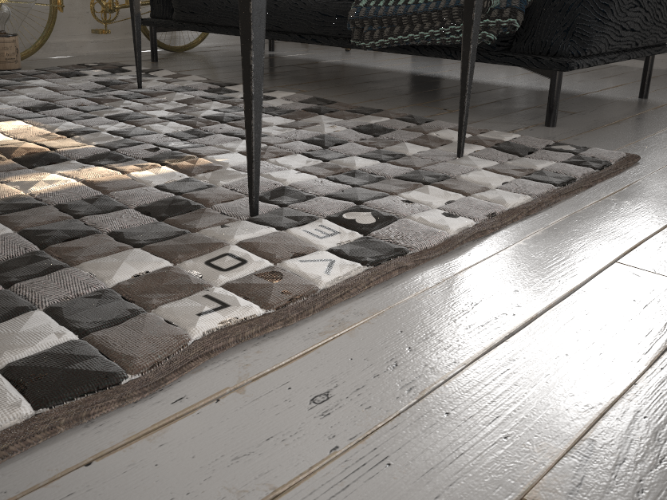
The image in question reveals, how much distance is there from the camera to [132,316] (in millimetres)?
900

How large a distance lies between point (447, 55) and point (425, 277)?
1451 millimetres

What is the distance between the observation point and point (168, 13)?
11.0 feet

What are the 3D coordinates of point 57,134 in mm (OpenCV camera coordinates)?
(-748, -313, 1879)

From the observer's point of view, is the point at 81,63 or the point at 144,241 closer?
the point at 144,241

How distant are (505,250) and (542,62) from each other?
1.15m

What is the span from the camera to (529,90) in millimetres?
2937

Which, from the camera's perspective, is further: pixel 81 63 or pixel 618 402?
pixel 81 63

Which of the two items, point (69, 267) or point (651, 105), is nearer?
point (69, 267)

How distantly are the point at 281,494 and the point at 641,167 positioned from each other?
1.46 metres

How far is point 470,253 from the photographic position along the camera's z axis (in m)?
1.20

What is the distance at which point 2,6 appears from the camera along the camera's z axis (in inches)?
112

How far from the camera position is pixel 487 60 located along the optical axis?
2.26 meters

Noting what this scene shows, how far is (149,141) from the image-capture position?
1801mm

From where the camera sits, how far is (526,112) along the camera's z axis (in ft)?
8.07

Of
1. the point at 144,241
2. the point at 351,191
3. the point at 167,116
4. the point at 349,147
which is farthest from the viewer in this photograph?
the point at 167,116

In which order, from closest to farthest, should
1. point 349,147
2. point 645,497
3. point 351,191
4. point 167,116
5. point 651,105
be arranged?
point 645,497, point 351,191, point 349,147, point 167,116, point 651,105

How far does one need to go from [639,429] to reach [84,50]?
3.66 metres

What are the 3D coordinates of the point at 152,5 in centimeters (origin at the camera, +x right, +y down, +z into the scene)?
(-90, -121, 341)

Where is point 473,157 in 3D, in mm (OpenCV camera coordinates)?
(350, -232, 1764)

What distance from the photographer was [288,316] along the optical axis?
3.05ft

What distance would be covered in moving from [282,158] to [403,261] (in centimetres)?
68

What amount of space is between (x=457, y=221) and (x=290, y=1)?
5.93ft
